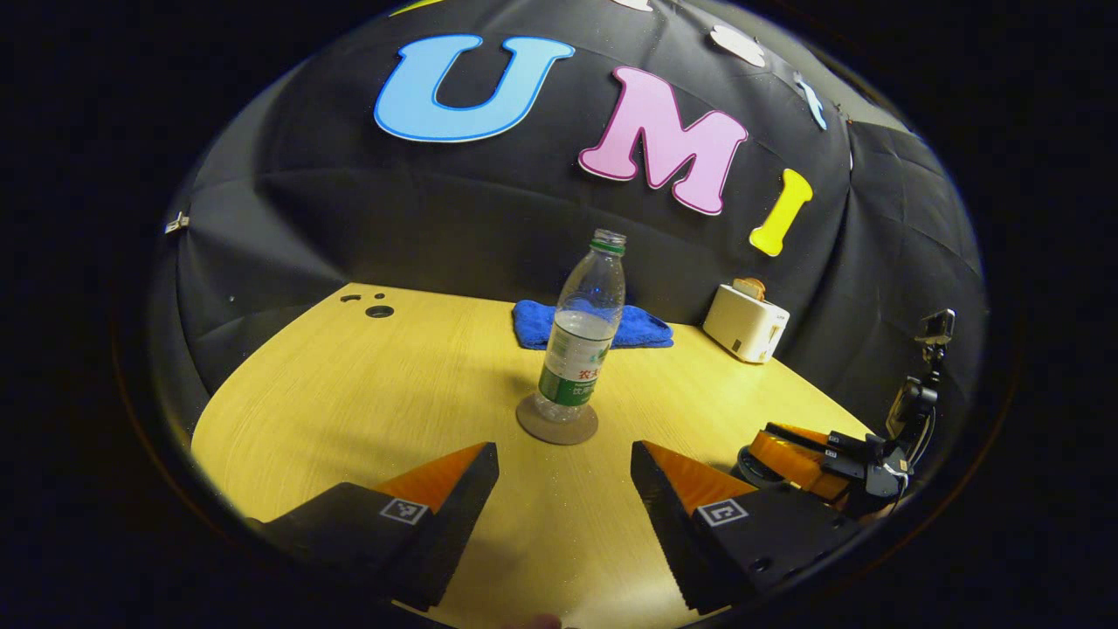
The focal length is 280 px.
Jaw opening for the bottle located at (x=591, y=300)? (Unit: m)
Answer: approximately 0.058 m
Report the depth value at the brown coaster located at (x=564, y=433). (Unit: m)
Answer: approximately 0.291 m
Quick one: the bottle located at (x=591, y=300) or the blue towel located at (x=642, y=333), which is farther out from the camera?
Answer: the blue towel
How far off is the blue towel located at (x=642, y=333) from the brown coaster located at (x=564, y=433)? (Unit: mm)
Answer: approximately 356 mm
